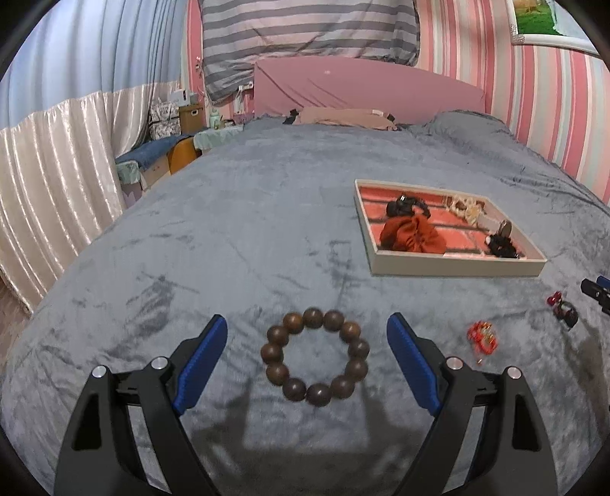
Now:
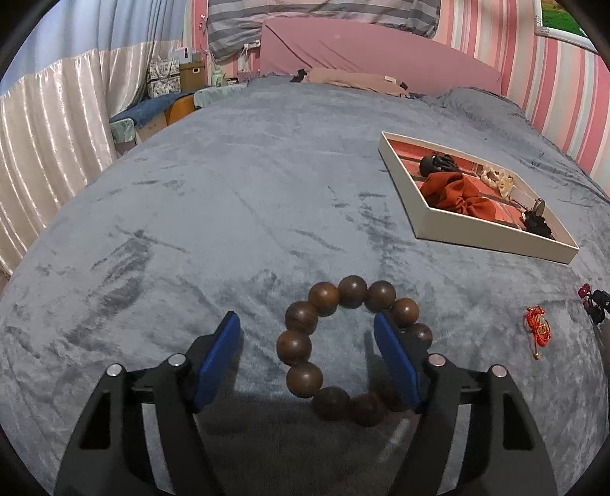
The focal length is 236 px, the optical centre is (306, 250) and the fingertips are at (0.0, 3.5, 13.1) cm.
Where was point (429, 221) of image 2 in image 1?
[378, 262]
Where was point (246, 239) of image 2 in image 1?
[242, 283]
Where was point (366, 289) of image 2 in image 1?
[321, 316]
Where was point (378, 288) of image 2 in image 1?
[330, 316]
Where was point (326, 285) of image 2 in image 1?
[294, 314]
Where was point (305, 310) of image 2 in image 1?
[279, 330]
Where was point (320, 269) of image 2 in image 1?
[293, 303]
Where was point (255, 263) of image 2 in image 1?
[248, 300]
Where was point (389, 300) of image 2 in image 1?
[338, 324]
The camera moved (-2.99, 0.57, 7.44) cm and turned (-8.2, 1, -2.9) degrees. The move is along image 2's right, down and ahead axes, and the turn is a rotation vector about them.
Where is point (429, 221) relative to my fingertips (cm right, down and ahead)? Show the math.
In image 1: (378, 262)
Lens distortion: too large to triangulate
Estimated depth ~ 18.9 cm
Right of the camera ~ 11.1 cm
Down from the camera ~ -2.6 cm
From the fingertips = (right, down, depth) - fingertips = (11.1, -2.6, 18.9) - (0.0, 3.5, 13.1) = (11.1, -6.1, 5.8) cm
Would the fingertips close on that exact spot? no
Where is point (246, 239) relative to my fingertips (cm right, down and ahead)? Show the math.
In image 1: (242, 283)
Lens distortion: small
With the camera's turn undone = (242, 283) rotated by (8.2, -1, 2.9) degrees = (237, 246)
Parallax in x = 237 - 246 = -9 px, too small to triangulate
Estimated depth ~ 19.0 cm
Right of the camera = (x - centre x) * depth / focal length = (246 - 306) * 19.0 / 236 = -4.8 cm
Down from the camera = (y - centre y) * depth / focal length = (239 - 250) * 19.0 / 236 = -0.9 cm
From the fingertips = (right, down, depth) - fingertips = (-4.8, -0.9, 19.0) - (0.0, 3.5, 13.1) = (-4.8, -4.4, 5.9) cm
Would the fingertips close on that exact spot? no
